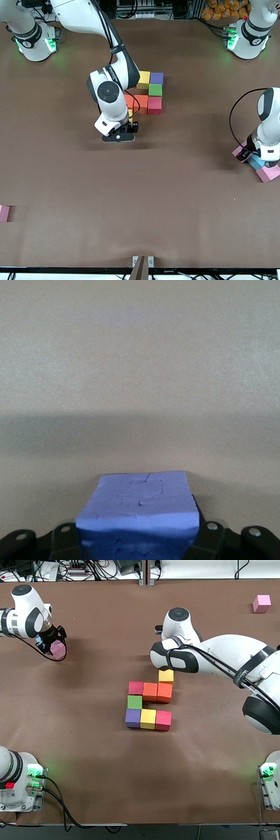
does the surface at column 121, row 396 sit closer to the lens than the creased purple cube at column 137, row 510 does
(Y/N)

N

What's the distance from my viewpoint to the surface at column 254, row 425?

0.153 metres

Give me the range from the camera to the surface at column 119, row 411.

0.165 metres

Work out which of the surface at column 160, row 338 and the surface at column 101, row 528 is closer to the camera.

the surface at column 101, row 528

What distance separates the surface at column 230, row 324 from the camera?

0.148 metres

